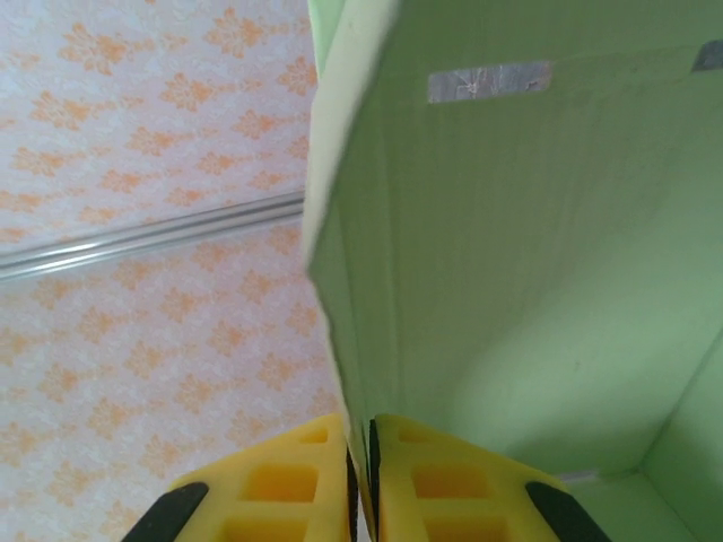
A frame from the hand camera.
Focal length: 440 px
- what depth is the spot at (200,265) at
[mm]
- 718 mm.
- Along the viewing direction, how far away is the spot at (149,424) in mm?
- 637 mm.
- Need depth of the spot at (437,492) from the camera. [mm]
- 71 mm.
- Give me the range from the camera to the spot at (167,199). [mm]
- 650 mm.
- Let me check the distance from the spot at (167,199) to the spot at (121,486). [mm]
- 410 mm.
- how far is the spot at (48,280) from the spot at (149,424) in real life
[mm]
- 279 mm.
